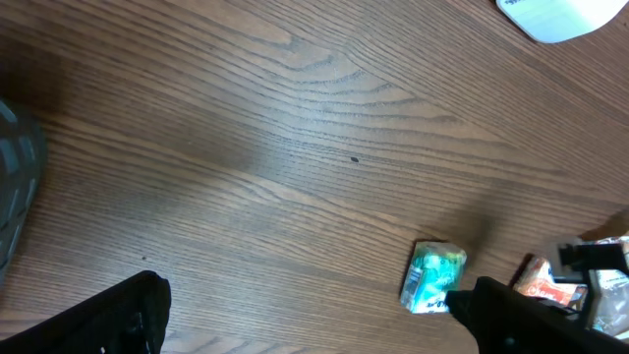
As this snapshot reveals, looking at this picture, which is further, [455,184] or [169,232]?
[455,184]

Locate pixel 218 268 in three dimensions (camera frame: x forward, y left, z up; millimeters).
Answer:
(290, 88, -82)

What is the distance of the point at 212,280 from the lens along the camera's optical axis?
0.954 feet

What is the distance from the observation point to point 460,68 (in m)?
0.313

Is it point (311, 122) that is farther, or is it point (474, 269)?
point (474, 269)

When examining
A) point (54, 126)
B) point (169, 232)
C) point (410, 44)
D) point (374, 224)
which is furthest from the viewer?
point (374, 224)

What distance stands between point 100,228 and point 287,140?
6.58 inches

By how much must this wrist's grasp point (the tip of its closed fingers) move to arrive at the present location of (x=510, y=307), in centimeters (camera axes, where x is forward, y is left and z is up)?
(-1.8, -4.8, 0.2)

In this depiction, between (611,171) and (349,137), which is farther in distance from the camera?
(611,171)

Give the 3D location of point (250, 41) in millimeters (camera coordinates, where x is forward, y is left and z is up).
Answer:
(254, 52, 109)

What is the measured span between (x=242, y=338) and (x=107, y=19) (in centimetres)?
29.5

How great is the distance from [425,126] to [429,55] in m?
0.067

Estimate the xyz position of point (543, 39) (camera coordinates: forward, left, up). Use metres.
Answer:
(0.320, -0.230, 0.140)

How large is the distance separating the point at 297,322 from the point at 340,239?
3.84 inches

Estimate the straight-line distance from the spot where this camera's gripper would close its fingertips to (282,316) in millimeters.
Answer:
250

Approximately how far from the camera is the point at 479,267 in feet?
1.257

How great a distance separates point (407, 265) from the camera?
351 millimetres

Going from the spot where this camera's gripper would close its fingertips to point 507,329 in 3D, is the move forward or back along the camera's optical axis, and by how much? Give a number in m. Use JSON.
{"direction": "back", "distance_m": 0.017}

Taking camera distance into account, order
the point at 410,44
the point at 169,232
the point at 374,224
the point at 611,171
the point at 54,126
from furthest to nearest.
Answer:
1. the point at 611,171
2. the point at 374,224
3. the point at 410,44
4. the point at 169,232
5. the point at 54,126

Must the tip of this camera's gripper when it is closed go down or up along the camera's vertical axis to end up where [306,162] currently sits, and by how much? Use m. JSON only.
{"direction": "up", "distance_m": 0.048}

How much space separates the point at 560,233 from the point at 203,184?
44.3cm

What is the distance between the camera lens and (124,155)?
24.6cm

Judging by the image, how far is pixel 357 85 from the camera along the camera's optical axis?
287mm

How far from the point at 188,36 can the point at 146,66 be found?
0.038 meters

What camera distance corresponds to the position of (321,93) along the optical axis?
280mm

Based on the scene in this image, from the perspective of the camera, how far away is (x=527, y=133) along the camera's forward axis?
357 mm

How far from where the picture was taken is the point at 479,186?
354 mm
